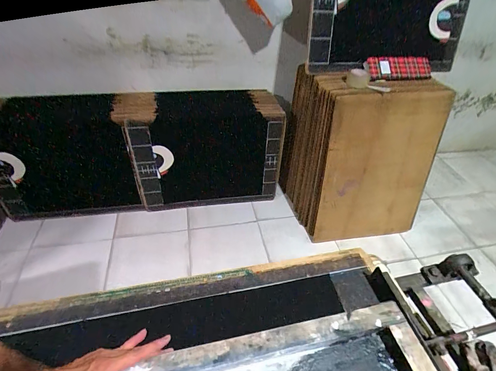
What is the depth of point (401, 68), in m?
1.293
